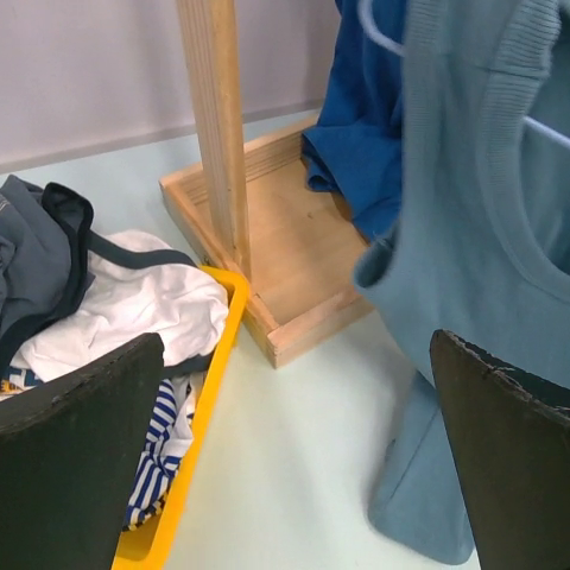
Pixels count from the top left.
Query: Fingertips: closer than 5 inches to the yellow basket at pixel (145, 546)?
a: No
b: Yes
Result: a
